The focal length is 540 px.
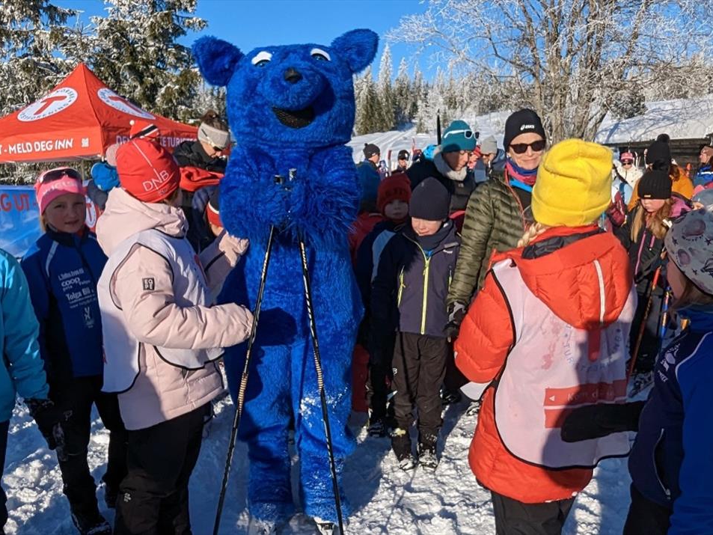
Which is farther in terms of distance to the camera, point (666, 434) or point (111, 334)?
point (111, 334)

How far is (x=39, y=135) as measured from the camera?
27.3ft

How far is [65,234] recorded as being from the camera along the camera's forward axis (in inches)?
108

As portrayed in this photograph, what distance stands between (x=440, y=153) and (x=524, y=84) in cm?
916

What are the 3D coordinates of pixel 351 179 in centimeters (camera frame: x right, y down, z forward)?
(-3, -46, 279)

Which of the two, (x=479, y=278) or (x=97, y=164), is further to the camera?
(x=97, y=164)

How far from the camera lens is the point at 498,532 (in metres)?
2.14

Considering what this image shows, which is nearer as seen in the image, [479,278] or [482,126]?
[479,278]

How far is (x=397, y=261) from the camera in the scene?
3589 millimetres

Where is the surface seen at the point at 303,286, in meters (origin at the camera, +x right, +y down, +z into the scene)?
(-0.28, 0.10, 2.78)

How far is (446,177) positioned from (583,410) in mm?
3697

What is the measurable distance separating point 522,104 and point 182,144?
10866mm

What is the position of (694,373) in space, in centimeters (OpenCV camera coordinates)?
(91, 29, 152)

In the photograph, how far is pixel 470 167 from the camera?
23.4 feet

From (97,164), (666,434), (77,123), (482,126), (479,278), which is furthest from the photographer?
(482,126)

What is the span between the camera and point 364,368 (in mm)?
4361

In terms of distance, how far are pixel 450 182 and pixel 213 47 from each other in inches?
114

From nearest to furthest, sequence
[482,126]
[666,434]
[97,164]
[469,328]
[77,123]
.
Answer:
[666,434] < [469,328] < [97,164] < [77,123] < [482,126]

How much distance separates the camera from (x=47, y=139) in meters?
8.30

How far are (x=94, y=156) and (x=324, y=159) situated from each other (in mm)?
7173

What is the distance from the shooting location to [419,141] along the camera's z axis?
36.4 metres

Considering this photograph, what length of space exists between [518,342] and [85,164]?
18645 millimetres

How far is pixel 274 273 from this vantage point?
276cm
